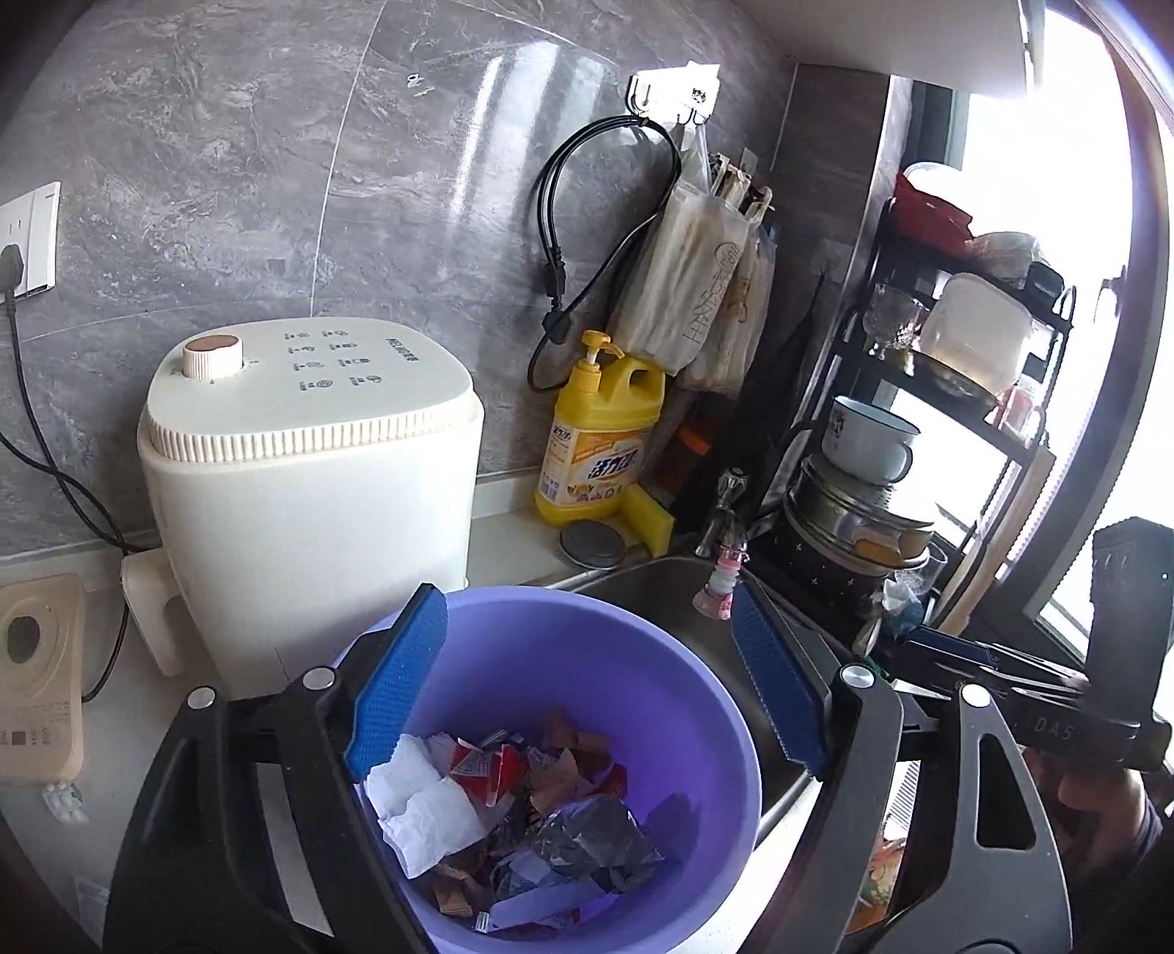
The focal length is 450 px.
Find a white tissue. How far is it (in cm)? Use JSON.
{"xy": [438, 823], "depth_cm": 17.3}
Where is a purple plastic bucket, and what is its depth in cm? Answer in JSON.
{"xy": [523, 650], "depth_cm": 24.1}
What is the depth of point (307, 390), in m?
0.186
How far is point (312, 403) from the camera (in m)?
0.175
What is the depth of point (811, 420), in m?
0.600
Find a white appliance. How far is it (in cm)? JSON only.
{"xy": [307, 455], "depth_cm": 15.9}
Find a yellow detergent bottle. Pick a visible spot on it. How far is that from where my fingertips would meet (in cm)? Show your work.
Where the fingertips would meet: at (585, 588), depth ~ 13.1 cm
Yellow detergent bottle: at (609, 409), depth ~ 50.6 cm
Ahead = object depth - fingertip depth = 50.6 - 13.1 = 37.5 cm
Right of the fingertips ~ 2.6 cm
Down from the fingertips ~ -10.4 cm
Straight-line distance = sqrt(ahead**2 + right**2 + down**2) = sqrt(37.5**2 + 2.6**2 + (-10.4)**2) = 39.0 cm
